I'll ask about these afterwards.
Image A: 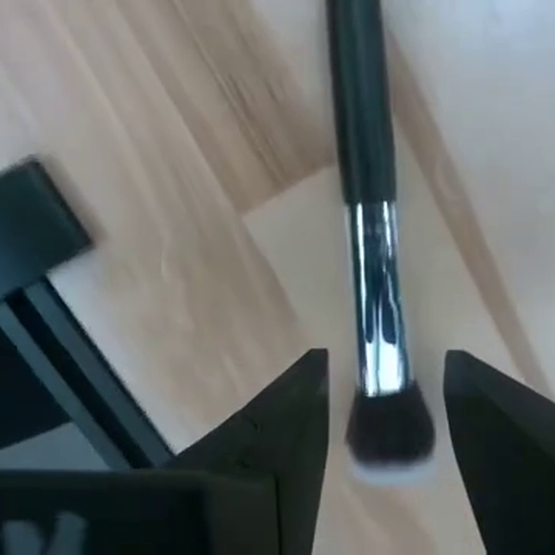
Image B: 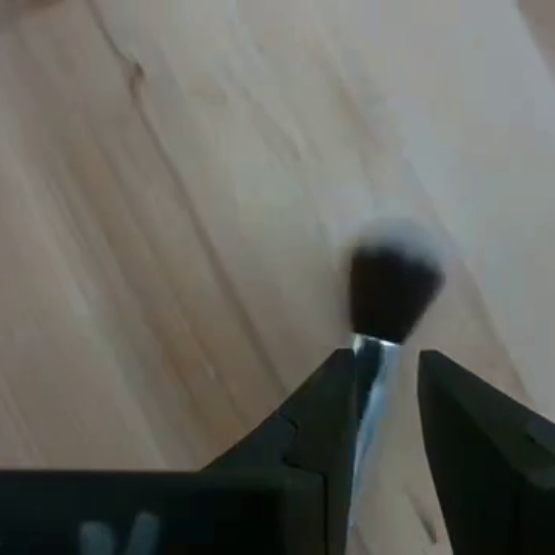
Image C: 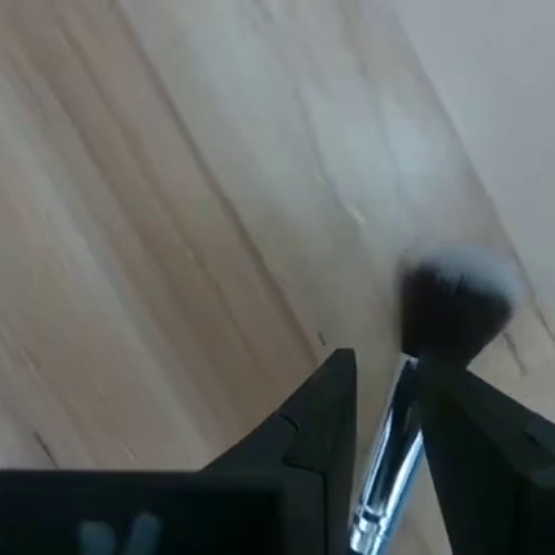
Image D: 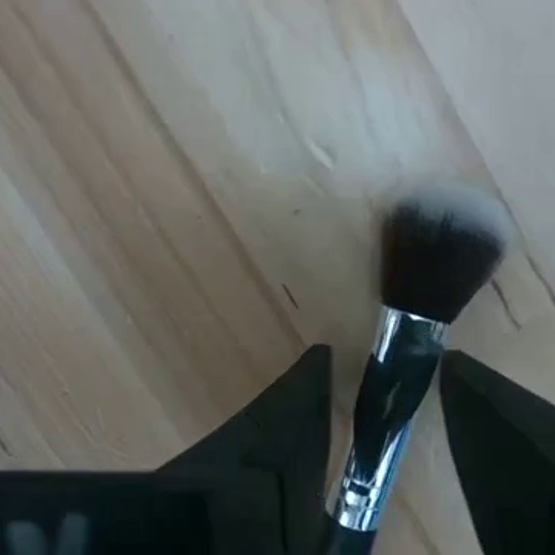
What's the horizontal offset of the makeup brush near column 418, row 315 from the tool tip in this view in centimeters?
0.5cm right.
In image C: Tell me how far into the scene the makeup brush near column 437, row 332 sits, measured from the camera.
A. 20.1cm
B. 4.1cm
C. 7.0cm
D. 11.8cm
D.
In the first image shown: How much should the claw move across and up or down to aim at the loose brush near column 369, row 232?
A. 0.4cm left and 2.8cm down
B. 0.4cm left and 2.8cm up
B.
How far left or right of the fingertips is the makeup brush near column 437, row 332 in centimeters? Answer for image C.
1.3cm right.
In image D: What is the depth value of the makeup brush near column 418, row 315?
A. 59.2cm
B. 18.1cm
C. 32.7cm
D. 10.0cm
D.
